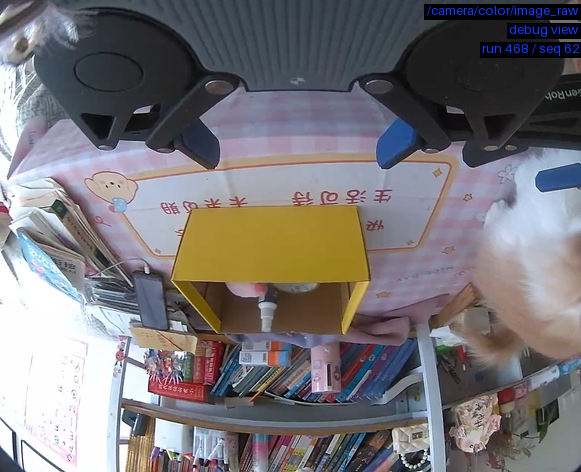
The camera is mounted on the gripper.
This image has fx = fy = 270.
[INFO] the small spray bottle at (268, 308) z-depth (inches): 18.0
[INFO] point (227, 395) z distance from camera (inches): 29.0
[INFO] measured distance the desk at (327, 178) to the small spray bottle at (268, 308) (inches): 9.9
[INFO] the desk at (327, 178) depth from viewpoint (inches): 13.3
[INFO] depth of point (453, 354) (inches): 32.9
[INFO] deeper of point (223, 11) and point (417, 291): point (417, 291)
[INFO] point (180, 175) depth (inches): 12.9
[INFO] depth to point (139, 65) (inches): 1.7
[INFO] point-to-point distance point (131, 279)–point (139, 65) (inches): 25.1
